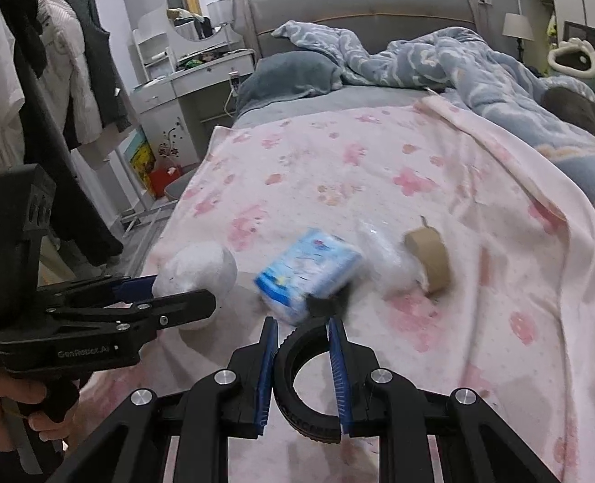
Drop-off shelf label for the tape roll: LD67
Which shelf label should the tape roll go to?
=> The tape roll should go to the shelf labelled LD67.
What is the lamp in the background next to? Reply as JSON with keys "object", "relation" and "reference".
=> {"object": "lamp", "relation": "next to", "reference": "bed"}
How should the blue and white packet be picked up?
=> Grip it gently by its sides so that it isn't crushed or torn.
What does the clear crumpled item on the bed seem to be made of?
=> It seems to be made of thin, see-through plastic.
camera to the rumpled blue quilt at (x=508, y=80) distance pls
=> ~15.0 inches.
